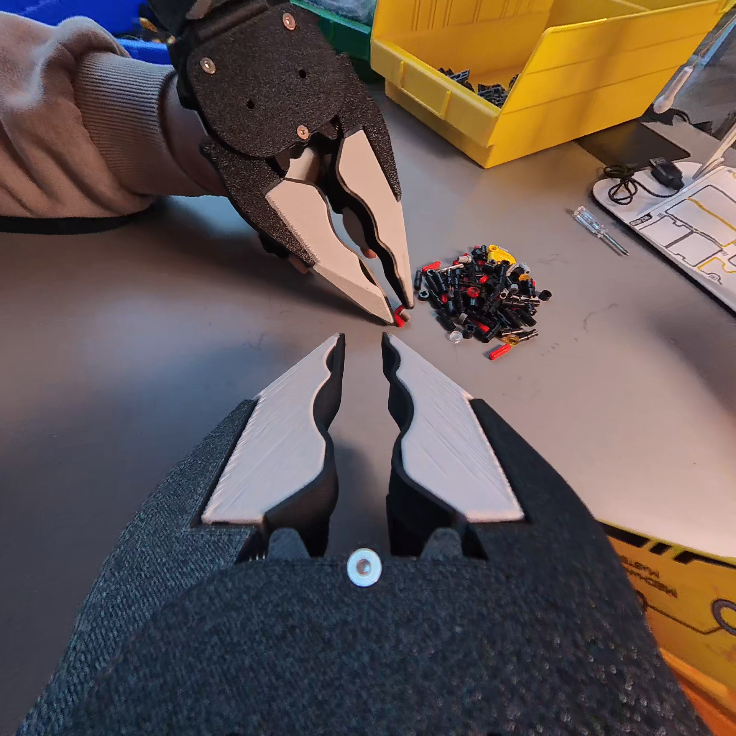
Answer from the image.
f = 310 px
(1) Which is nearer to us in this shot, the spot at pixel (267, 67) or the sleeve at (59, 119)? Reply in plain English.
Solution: Between the spot at pixel (267, 67) and the sleeve at (59, 119), the one more in the foreground is the spot at pixel (267, 67).
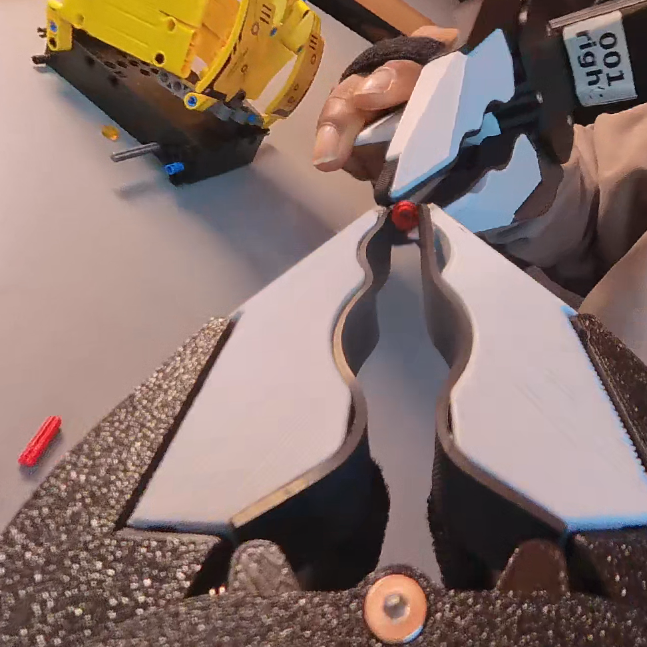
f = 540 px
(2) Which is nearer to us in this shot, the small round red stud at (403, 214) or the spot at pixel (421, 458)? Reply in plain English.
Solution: Between the small round red stud at (403, 214) and the spot at pixel (421, 458), the one more in the foreground is the small round red stud at (403, 214).
